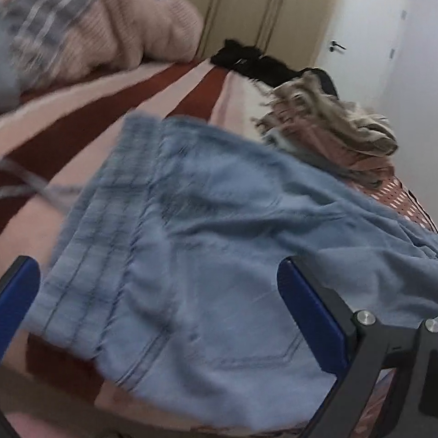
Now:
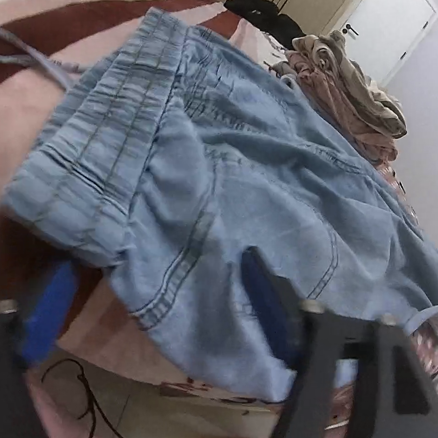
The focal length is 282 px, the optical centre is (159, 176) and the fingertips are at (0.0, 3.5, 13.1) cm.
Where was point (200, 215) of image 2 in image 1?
[168, 304]
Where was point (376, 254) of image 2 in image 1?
[361, 291]
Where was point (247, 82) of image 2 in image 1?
[225, 158]
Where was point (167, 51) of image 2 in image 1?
[142, 161]
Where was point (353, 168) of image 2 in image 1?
[333, 215]
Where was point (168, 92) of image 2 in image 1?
[144, 204]
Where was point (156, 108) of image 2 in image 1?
[134, 221]
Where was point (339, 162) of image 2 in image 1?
[315, 216]
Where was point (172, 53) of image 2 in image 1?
[146, 163]
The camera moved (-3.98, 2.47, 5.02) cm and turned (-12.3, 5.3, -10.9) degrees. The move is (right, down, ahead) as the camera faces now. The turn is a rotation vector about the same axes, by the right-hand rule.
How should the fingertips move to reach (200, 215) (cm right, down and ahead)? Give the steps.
Match in image 1: (168, 304)
Lens distortion: noticeable, but triangulation still works here
With the camera's turn undone = (168, 304) rotated by (12.3, -5.3, 10.9) degrees = (125, 234)
Parallax in x = 125 - 200 = -75 px
Pixels from centre = 125 - 159 = -34 px
Depth = (focal length * move right - pixels from centre * move ahead) / parallax = (282 * (-3.98) - (-34) * 5.02) / (-75) = (-1122.36 - (-170.68)) / (-75) = -951.68 / (-75) = 12.7 cm
Right of the camera = (x - centre x) * depth / focal length = (200 - 159) * 12.7 / 282 = 1.8 cm
Down from the camera = (y - centre y) * depth / focal length = (215 - 176) * 12.7 / 282 = 1.8 cm
Offset = (right, down, depth) - fingertips = (1.8, 1.8, 12.7) - (0.0, 3.5, 13.1) = (1.8, -1.7, -0.4) cm
Would closing now pinch that exact spot? maybe
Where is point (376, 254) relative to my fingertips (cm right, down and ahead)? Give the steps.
Match in image 1: (361, 291)
Lens distortion: too large to triangulate
Estimated depth ≈ 18.3 cm
Right of the camera ≈ 18.8 cm
Down from the camera ≈ 6.8 cm
Offset = (right, down, depth) - fingertips = (18.8, 6.8, 18.3) - (0.0, 3.5, 13.1) = (18.8, 3.3, 5.2) cm
Would closing now pinch that exact spot? no
